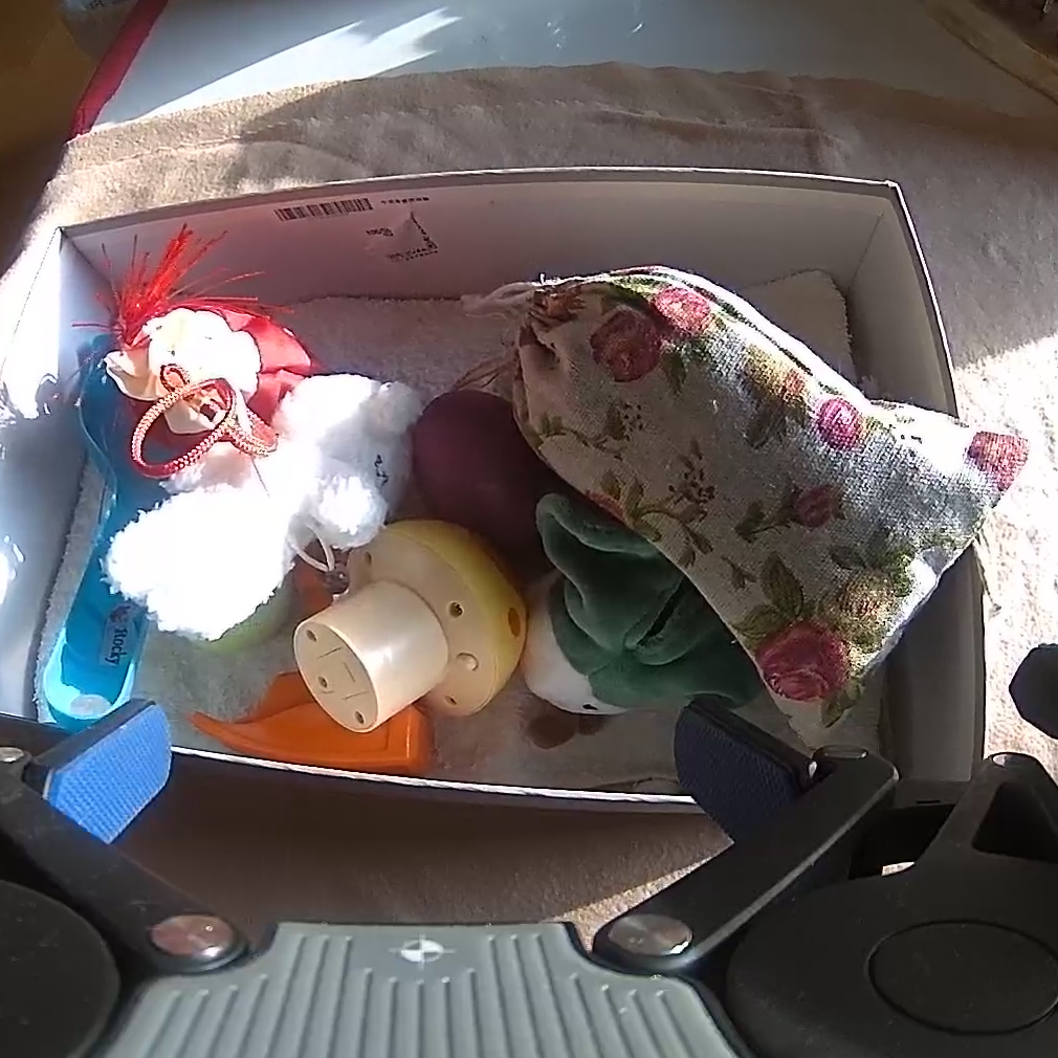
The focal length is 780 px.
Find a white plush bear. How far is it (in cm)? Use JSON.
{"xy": [201, 559], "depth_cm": 21.4}
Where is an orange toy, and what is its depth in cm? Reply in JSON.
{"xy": [288, 725], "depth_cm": 24.0}
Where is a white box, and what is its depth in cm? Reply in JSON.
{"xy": [434, 234], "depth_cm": 27.5}
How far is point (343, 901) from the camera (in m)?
0.254
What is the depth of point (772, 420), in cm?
17.4
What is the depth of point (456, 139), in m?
0.394
